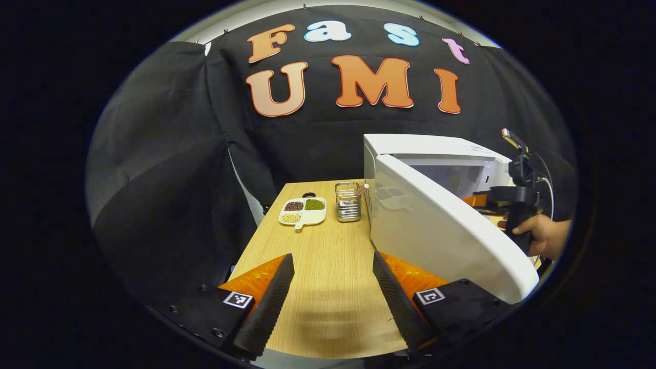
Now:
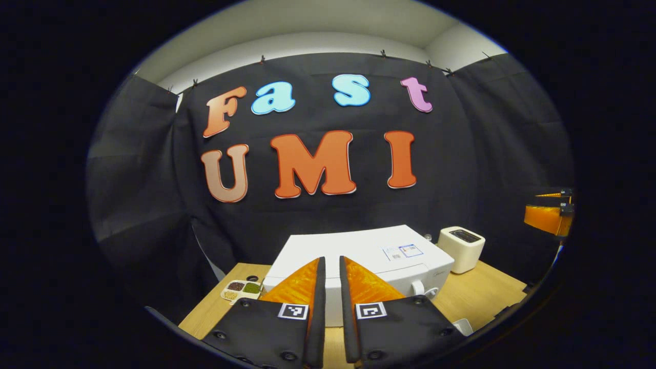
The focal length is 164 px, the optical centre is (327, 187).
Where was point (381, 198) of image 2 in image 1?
[432, 117]
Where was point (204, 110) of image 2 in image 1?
[245, 44]
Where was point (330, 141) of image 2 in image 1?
[390, 65]
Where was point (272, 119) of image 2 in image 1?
[329, 46]
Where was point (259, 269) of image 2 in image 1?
[312, 186]
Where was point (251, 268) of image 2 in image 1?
[303, 186]
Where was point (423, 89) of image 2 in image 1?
[461, 48]
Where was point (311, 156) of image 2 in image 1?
[373, 73]
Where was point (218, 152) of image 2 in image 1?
[269, 72]
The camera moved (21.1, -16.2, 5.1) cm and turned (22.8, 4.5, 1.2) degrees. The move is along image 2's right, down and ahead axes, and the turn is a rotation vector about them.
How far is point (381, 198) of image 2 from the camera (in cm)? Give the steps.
Match in image 1: (432, 117)
Lens distortion: too large to triangulate
Depth by eye ≈ 71.9 cm
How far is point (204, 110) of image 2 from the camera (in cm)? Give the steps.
Match in image 1: (245, 44)
Lens distortion: too large to triangulate
Depth by eye ≈ 64.9 cm
